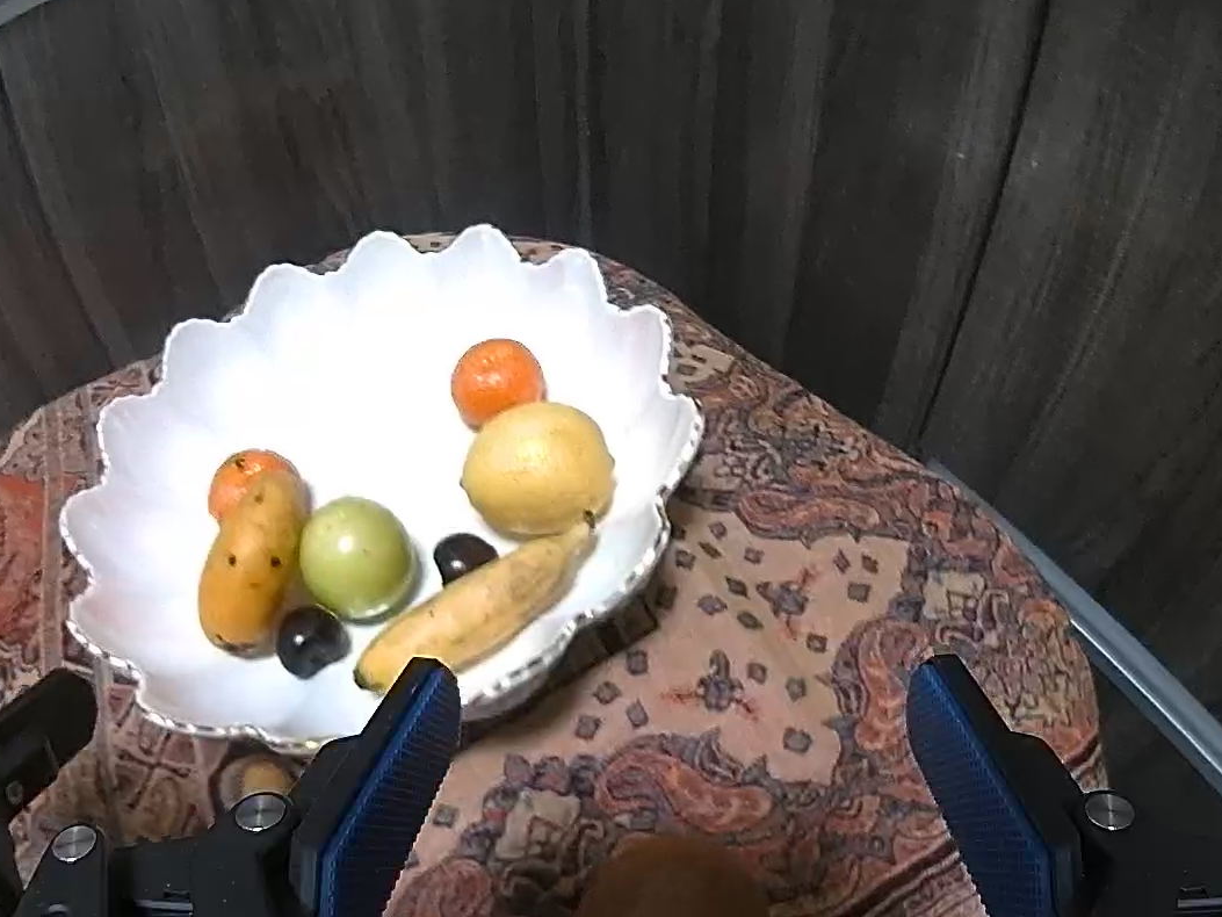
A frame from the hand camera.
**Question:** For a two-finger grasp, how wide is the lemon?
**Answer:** About 2.4 inches

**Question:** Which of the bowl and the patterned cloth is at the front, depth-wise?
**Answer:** The patterned cloth

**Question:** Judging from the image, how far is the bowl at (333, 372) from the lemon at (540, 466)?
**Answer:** About 6.5 inches

